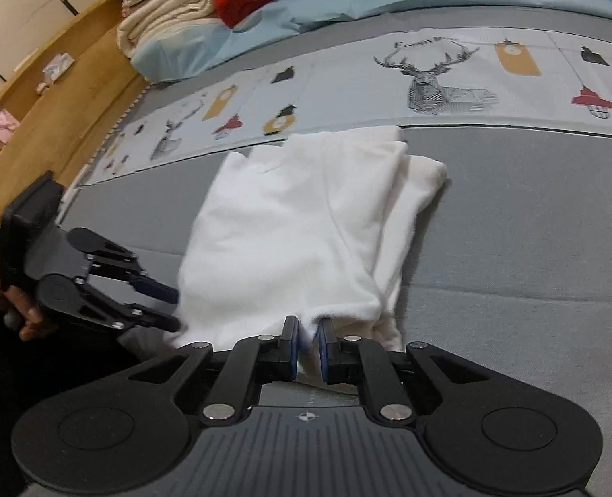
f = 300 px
> Compute the depth of the light blue sheet at (311, 13) in camera coordinates. Answer in millimetres. Answer in JSON.
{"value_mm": 635}
> What's the depth of the spot at (515, 60) in this frame in millimetres? Answer in JSON.
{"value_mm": 306}
> Check whether the spot at (93, 77) lies at a greater depth than the spot at (307, 187). Answer in JSON.
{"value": true}
> What's the camera depth reading for the spot at (381, 265) in millimetres? Answer in JSON.
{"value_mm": 218}
> Compute the norm of the vector from the light blue sheet at (311, 13) to the spot at (93, 77). Answer in millimetres. Answer in JSON.
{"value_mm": 1052}
> Which of the spot at (106, 456) and the spot at (477, 156) is the camera farther from? Answer in JSON.
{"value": "spot at (477, 156)"}
> Checking: how far is the spot at (307, 187) from the spot at (477, 156) in millimetres? Answer in JSON.
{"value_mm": 180}
> The spot at (421, 32) closer than 310 mm to the lens? Answer in JSON.
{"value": false}
